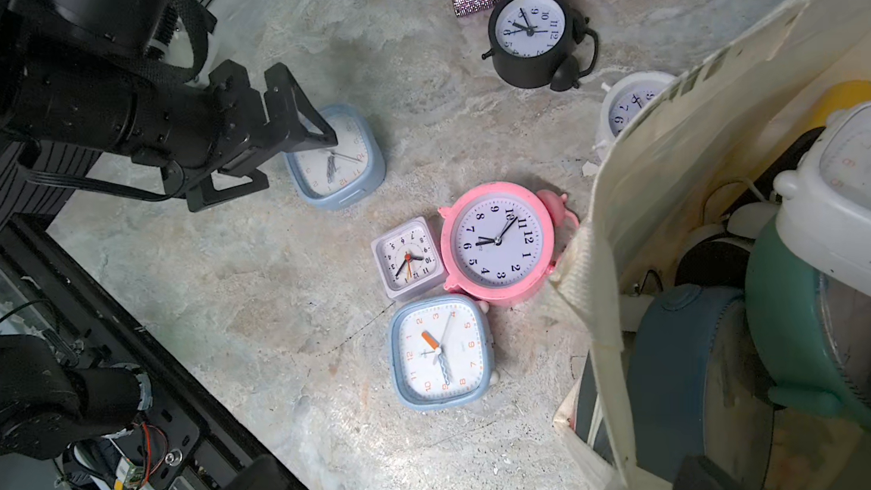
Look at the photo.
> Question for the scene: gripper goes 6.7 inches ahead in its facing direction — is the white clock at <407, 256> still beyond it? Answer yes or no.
yes
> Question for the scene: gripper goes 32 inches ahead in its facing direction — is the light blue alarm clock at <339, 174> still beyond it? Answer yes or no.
no
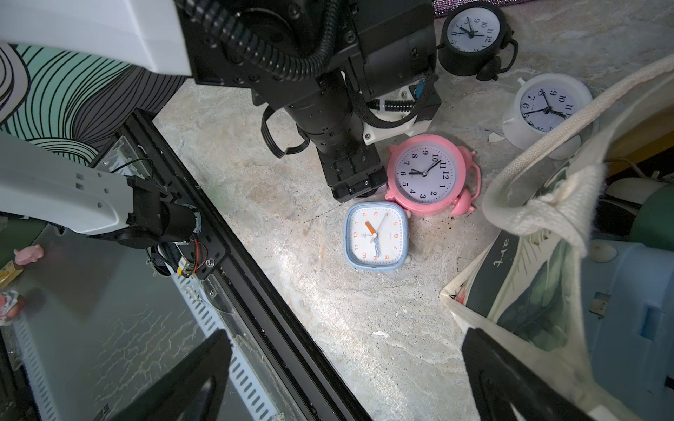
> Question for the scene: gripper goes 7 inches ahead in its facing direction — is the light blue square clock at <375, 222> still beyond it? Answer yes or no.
yes
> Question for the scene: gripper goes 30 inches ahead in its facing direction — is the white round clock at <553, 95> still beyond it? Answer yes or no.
no
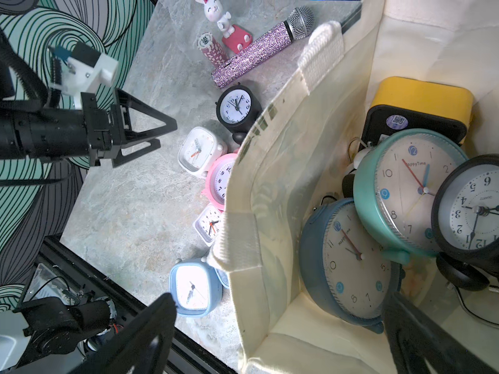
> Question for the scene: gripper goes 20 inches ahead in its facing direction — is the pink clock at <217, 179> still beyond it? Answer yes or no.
no
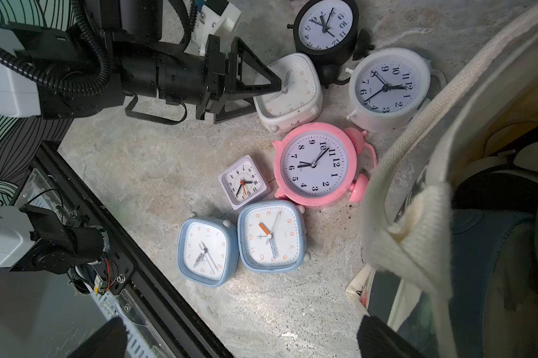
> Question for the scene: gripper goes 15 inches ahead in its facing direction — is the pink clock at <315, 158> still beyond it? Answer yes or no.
no
